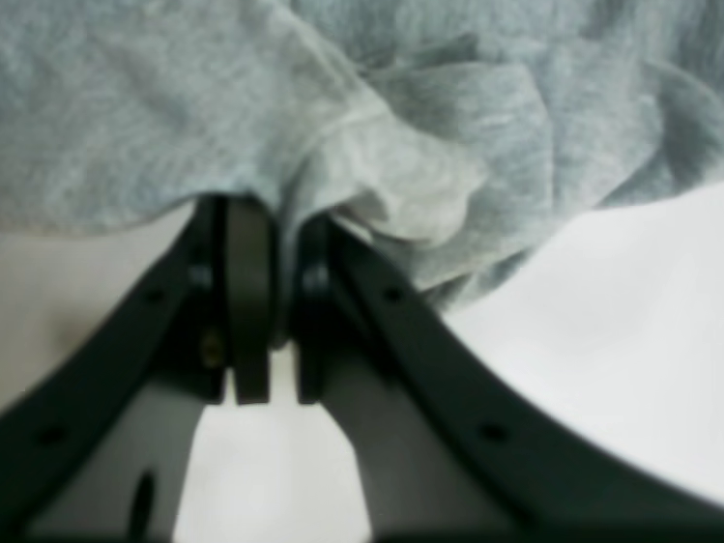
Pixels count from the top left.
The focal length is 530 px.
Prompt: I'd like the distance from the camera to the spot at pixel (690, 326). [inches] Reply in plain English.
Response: Looks like 8.5 inches.

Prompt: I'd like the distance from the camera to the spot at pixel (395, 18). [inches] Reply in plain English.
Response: Looks like 5.5 inches.

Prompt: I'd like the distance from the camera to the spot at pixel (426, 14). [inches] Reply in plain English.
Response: Looks like 5.6 inches.

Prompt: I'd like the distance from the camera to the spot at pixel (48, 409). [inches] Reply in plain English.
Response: Looks like 2.2 inches.

